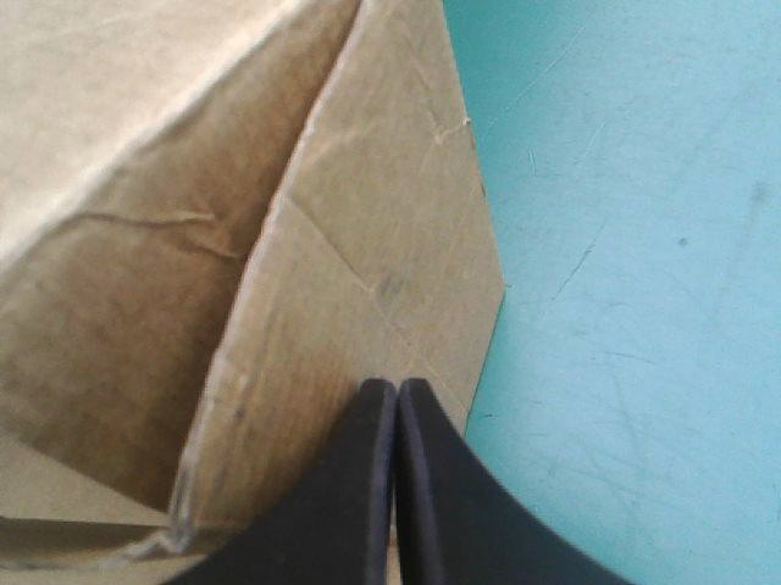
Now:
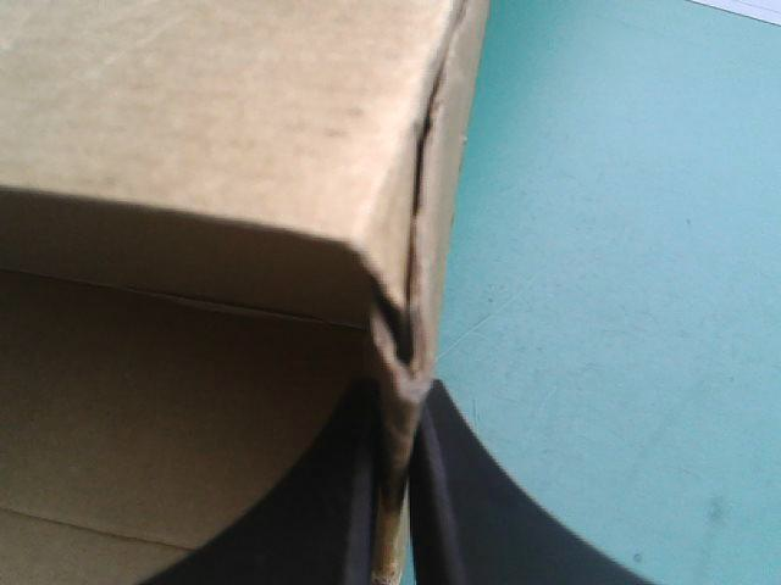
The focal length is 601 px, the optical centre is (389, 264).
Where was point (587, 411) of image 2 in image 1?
[632, 144]
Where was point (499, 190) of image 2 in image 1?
out of view
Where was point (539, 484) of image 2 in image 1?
[590, 210]
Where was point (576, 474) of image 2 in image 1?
[623, 197]
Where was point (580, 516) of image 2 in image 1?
[628, 228]
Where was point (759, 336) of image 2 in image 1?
out of view
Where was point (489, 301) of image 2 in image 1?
[534, 72]
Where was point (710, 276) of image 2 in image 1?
out of view
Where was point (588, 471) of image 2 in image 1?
[635, 192]
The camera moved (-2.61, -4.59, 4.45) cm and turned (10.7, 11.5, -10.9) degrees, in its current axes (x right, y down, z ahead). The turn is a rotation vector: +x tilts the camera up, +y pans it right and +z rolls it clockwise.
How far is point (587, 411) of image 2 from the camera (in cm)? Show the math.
Same point in image 1: (632, 144)
Lens distortion: small
Corrected for the turn = (632, 144) rotated by (-10.7, -11.5, 10.9) degrees = (505, 295)
Disparity in y = 295 - 411 = -116 px
Pixels from centre = 295 - 264 = 31 px
Depth = (focal length * move down - pixels from centre * move ahead) / disparity = (601 * (-4.59) - 31 * 4.45) / (-116) = (-2758.59 - 137.95) / (-116) = -2896.54 / (-116) = 25.0 cm
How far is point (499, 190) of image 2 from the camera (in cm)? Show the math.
Same point in image 1: out of view, so can't triangulate
Depth ≈ 32.5 cm
